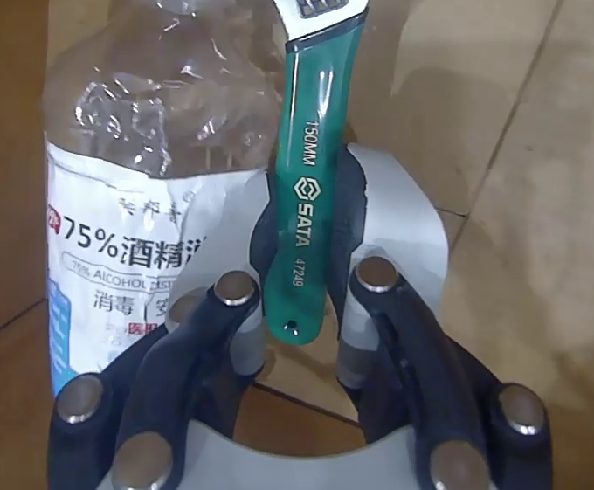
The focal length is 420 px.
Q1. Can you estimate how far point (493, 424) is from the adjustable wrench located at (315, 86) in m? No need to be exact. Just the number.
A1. 0.08

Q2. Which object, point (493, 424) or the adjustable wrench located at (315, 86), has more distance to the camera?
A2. adjustable wrench located at (315, 86)

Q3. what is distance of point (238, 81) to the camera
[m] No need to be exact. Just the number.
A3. 0.11

